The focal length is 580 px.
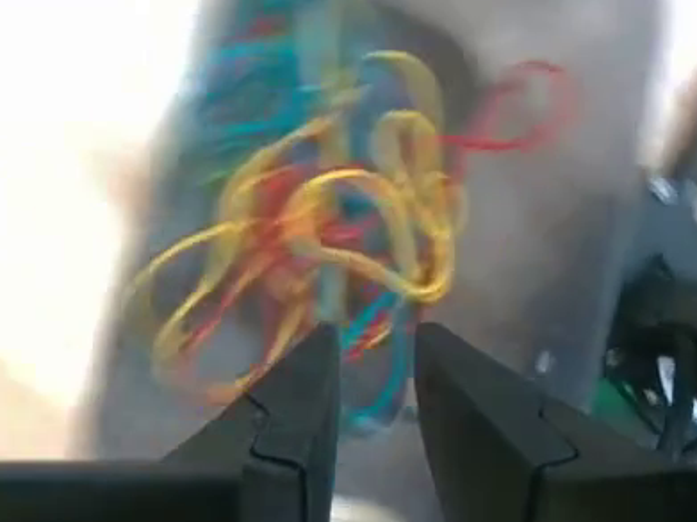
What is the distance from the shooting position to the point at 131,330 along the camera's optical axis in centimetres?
19.4

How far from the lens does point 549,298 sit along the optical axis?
27.6 cm

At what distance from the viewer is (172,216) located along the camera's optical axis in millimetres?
200

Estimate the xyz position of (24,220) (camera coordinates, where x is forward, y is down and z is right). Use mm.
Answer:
(180, -13, -104)

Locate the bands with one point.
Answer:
(321,227)

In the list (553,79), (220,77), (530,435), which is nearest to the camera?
(530,435)

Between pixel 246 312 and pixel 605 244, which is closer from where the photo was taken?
pixel 246 312

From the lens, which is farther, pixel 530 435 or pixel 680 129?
pixel 680 129

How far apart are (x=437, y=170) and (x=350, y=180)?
0.144 ft

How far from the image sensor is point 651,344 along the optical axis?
239mm

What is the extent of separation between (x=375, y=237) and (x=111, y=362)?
11.0cm

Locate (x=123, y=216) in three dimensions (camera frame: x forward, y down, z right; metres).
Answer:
(0.193, -0.015, -0.076)

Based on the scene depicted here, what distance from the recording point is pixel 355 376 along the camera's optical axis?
0.763 feet

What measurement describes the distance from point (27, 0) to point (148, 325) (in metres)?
0.113

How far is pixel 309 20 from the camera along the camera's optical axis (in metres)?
0.224

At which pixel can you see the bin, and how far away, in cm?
(562, 189), 28.8 cm

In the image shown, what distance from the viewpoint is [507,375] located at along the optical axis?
0.084 metres

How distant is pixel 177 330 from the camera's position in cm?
20.1
